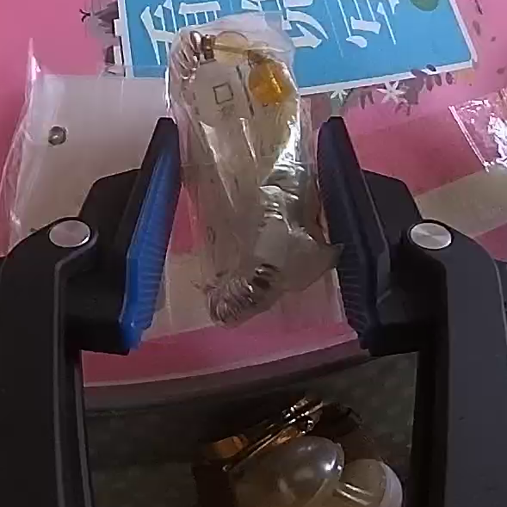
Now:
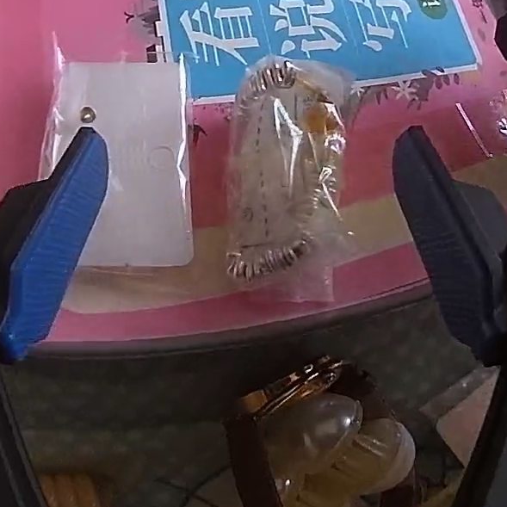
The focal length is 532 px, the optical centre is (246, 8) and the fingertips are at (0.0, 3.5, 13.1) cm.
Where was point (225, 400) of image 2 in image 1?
[191, 443]
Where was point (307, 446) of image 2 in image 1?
[282, 492]
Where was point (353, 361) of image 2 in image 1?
[336, 399]
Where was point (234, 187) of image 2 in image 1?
[195, 203]
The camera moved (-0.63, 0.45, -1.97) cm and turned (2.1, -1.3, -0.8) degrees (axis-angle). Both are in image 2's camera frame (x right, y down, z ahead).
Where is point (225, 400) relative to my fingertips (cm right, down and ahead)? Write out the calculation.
Match in image 1: (191, 443)
Lens distortion: too large to triangulate
Depth ≈ 11.5 cm
Right of the camera ≈ -0.6 cm
Down from the camera ≈ 10.6 cm
Offset = (right, down, depth) - fingertips = (-0.6, 10.6, 11.5) - (0.0, 3.5, 13.1) = (-0.6, 7.1, -1.6) cm
Between the fingers? no
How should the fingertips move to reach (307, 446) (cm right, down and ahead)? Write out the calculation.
Match in image 1: (282, 492)
Lens distortion: too large to triangulate
Depth ≈ 9.4 cm
Right of the camera ≈ 1.5 cm
Down from the camera ≈ 10.5 cm
Offset = (right, down, depth) - fingertips = (1.5, 10.5, 9.4) - (0.0, 3.5, 13.1) = (1.5, 7.0, -3.7) cm
Between the fingers? no
